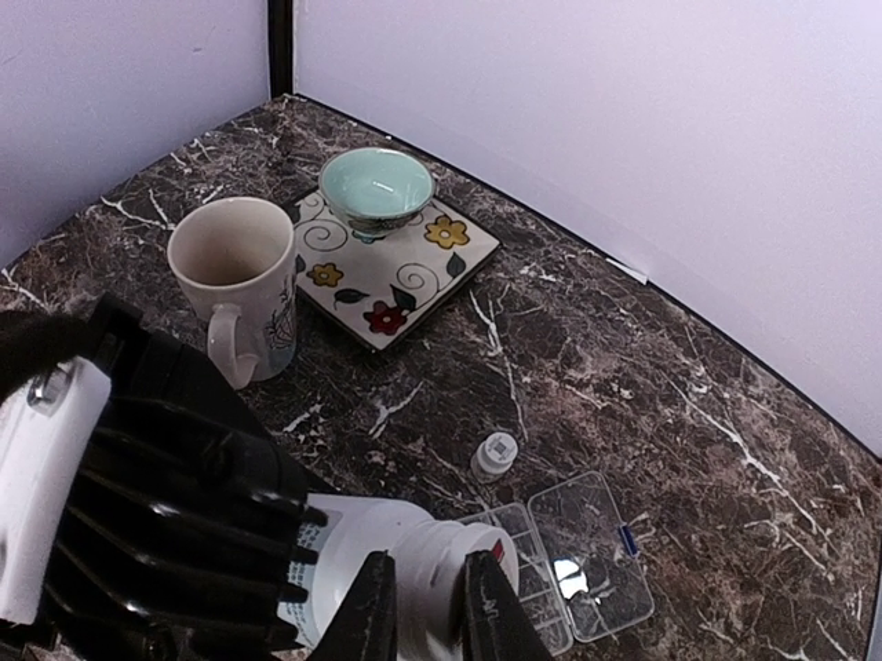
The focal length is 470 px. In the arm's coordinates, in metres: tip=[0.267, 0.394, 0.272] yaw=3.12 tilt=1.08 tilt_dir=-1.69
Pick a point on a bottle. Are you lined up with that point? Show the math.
Bottle: pixel (494, 455)
Where the gripper would land if it went straight down: (370, 611)
Error right in the image ≈ 0.084 m
Error up in the image ≈ 0.112 m
Image right, in the arm's axes = (cos(yaw), sin(yaw)) = (cos(3.12), sin(3.12)) = (-1.000, 0.022)
Image up, in the arm's axes = (-sin(yaw), cos(yaw)) = (-0.022, -1.000)
Move = error right × image right + error up × image up = 0.084 × (-1.000, 0.022) + 0.112 × (-0.022, -1.000) = (-0.086, -0.110) m
New position = tip + move = (0.267, 0.394) + (-0.086, -0.110) = (0.181, 0.284) m
Distance to move = √((-0.086)² + (-0.110)²) = 0.140 m
Lined up (within 0.02 m)? 0.140 ≥ 0.02, so no
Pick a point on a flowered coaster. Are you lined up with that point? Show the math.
Flowered coaster: pixel (378, 285)
Where the gripper would land if it went straight down: (370, 611)
Error right in the image ≈ -0.008 m
Error up in the image ≈ 0.298 m
Image right, in the arm's axes = (cos(yaw), sin(yaw)) = (cos(3.12), sin(3.12)) = (-1.000, 0.022)
Image up, in the arm's axes = (-sin(yaw), cos(yaw)) = (-0.022, -1.000)
Move = error right × image right + error up × image up = -0.008 × (-1.000, 0.022) + 0.298 × (-0.022, -1.000) = (0.001, -0.298) m
New position = tip + move = (0.267, 0.394) + (0.001, -0.298) = (0.268, 0.096) m
Distance to move = √(0.001² + (-0.298)²) = 0.298 m
Lined up (within 0.02 m)? 0.298 ≥ 0.02, so no
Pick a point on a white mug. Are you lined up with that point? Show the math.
White mug: pixel (230, 248)
Where the gripper would land if it went straight down: (370, 611)
Error right in the image ≈ -0.129 m
Error up in the image ≈ 0.240 m
Image right, in the arm's axes = (cos(yaw), sin(yaw)) = (cos(3.12), sin(3.12)) = (-1.000, 0.022)
Image up, in the arm's axes = (-sin(yaw), cos(yaw)) = (-0.022, -1.000)
Move = error right × image right + error up × image up = -0.129 × (-1.000, 0.022) + 0.240 × (-0.022, -1.000) = (0.124, -0.243) m
New position = tip + move = (0.267, 0.394) + (0.124, -0.243) = (0.391, 0.151) m
Distance to move = √(0.124² + (-0.243)²) = 0.273 m
Lined up (within 0.02 m)? 0.273 ≥ 0.02, so no
